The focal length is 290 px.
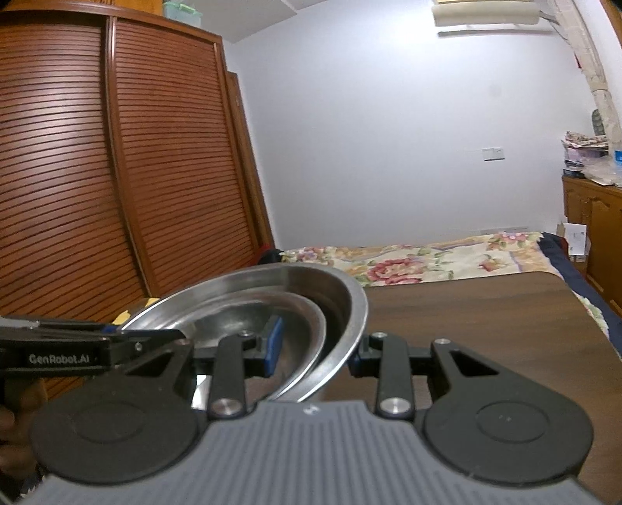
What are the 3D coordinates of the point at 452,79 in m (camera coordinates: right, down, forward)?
(1.029, -1.284, 1.637)

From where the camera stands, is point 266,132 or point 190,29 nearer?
point 190,29

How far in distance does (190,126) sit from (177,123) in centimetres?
8.4

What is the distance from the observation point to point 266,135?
236.3cm

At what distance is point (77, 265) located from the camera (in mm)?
668

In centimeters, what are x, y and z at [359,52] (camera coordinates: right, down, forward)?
(36.6, -157.8, 182.4)

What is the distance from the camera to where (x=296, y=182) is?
240.1 centimetres

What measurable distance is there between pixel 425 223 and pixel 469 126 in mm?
836

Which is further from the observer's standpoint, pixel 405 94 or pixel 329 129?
pixel 329 129

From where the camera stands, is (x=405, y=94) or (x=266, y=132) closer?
(x=405, y=94)

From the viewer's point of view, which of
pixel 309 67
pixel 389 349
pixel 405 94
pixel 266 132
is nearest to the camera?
pixel 389 349

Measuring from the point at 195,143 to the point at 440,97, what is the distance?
170.3cm

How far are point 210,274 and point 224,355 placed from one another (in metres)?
1.210

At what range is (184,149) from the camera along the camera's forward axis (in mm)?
1087

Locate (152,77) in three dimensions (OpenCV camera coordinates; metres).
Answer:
(-0.662, -0.728, 0.885)

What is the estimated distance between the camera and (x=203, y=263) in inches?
46.36

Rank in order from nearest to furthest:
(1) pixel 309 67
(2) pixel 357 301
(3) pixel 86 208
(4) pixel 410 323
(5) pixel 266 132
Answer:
1. (2) pixel 357 301
2. (4) pixel 410 323
3. (3) pixel 86 208
4. (1) pixel 309 67
5. (5) pixel 266 132

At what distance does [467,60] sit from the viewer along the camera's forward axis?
1.531m

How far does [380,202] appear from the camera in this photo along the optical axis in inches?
85.51

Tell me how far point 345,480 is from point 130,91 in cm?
122.3

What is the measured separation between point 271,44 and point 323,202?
1555 mm

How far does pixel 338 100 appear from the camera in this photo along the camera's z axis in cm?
202.8

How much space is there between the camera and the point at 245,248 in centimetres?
146.1
